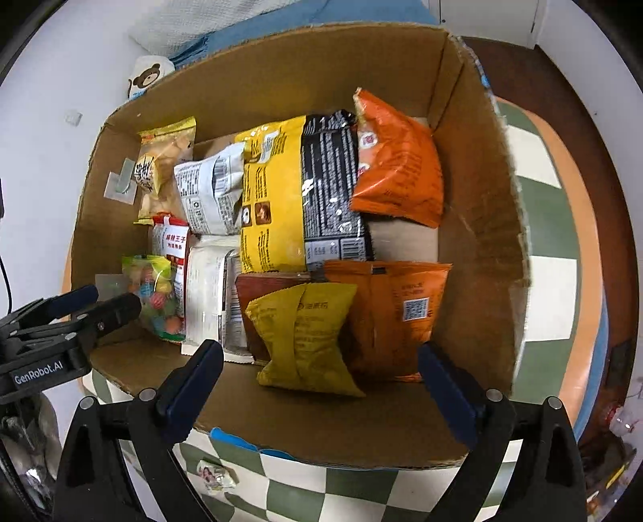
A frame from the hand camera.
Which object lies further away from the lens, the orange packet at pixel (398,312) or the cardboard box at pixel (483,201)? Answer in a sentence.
Of the orange packet at pixel (398,312) and the cardboard box at pixel (483,201), the more distant from the viewpoint is the orange packet.
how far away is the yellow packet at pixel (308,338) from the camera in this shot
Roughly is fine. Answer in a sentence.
The range from the camera to the yellow packet at pixel (308,338) is 13 cm.
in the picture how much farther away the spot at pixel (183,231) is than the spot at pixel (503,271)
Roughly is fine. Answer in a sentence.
From the viewpoint, the spot at pixel (183,231) is farther than the spot at pixel (503,271) by approximately 11 cm.
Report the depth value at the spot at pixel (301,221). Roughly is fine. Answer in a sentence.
The spot at pixel (301,221) sits 17 cm from the camera.
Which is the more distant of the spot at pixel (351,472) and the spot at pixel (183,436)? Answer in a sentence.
Between the spot at pixel (183,436) and the spot at pixel (351,472), the one that lies farther from the camera is the spot at pixel (351,472).
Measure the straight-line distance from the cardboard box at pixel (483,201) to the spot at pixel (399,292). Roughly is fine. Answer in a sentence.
In the real scene, the cardboard box at pixel (483,201) and the spot at pixel (399,292) are separated by 7 cm, point to point.
